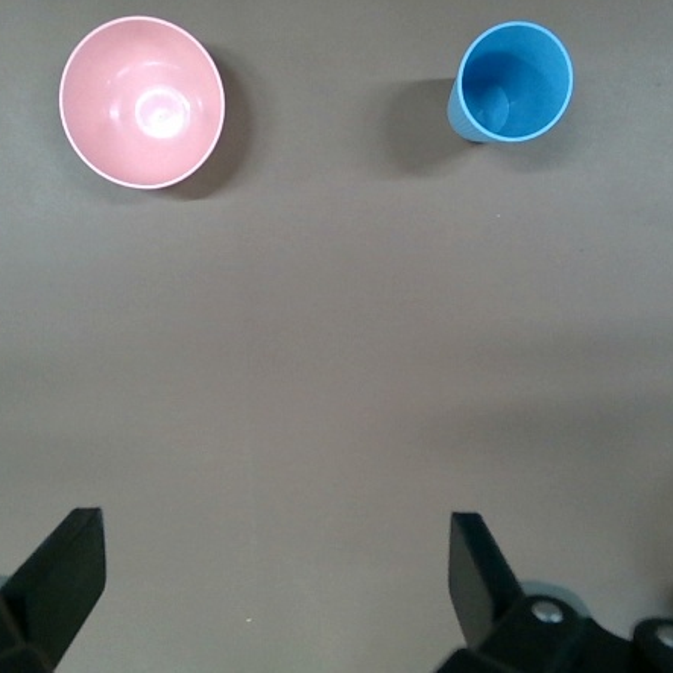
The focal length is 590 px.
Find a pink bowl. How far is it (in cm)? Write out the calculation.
Position in the image: (143, 107)
Endpoints: (142, 17), (142, 187)
Apparent span = 187 − 17 = 170 px
True span ≈ 13.7 cm
Depth = focal length × true span ÷ apparent span = 590 × 13.7 ÷ 170 = 47.5 cm
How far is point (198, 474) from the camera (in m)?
0.580
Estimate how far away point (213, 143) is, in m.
0.490
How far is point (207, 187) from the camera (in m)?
0.540
